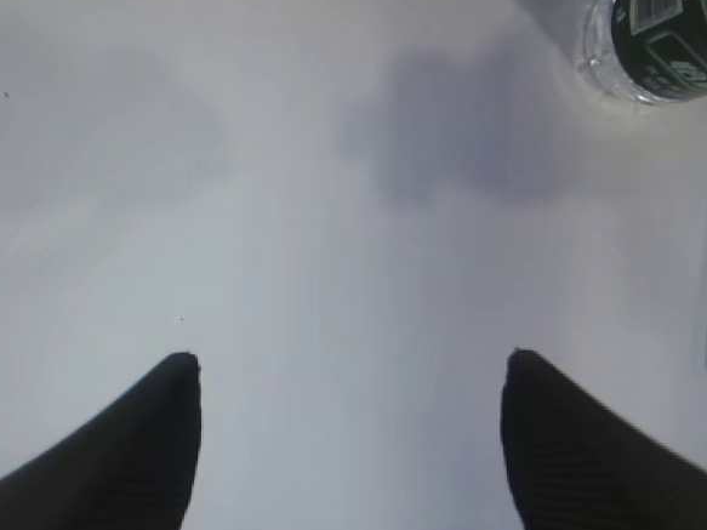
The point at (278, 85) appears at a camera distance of 0.254 m.
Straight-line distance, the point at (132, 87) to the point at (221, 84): 0.037 m.
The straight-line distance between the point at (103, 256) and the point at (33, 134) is 0.058 m.
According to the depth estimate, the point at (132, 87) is 0.248 m from the camera.
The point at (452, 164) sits 0.265 m from the camera.
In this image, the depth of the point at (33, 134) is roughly 0.246 m.
